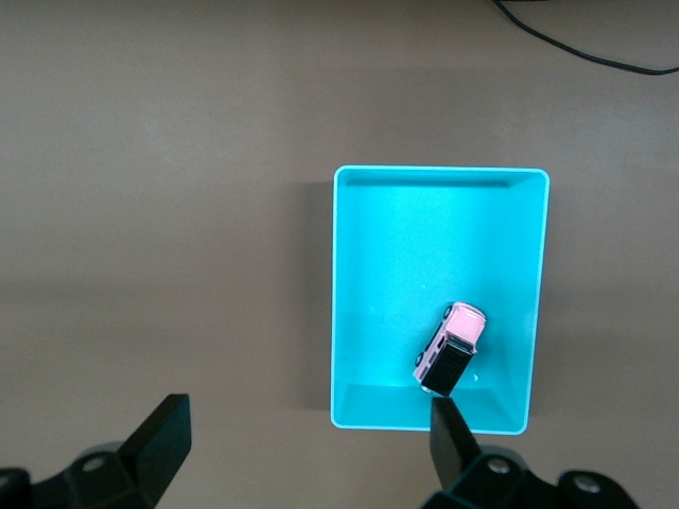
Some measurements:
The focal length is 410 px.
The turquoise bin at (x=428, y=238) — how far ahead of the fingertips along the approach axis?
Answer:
0.410 meters
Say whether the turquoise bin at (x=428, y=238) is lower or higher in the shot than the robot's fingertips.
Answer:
Higher
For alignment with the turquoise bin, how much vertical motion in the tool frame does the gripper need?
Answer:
0.037 meters up
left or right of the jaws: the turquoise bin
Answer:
Right
